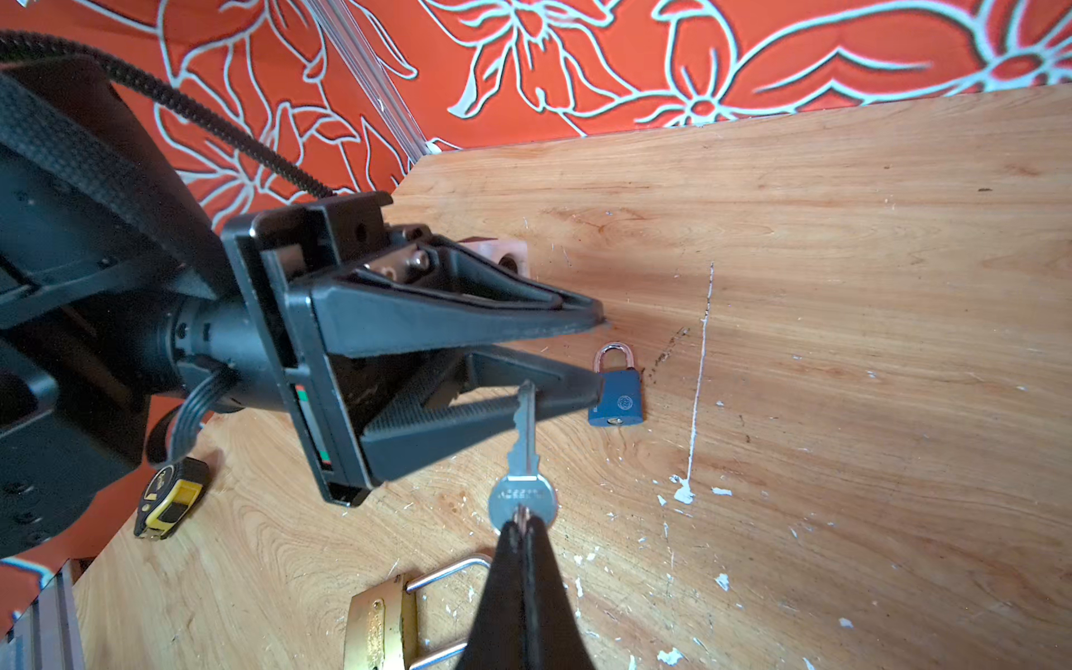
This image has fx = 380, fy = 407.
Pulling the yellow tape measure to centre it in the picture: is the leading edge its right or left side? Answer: right
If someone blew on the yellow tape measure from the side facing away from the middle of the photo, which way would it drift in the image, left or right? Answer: right
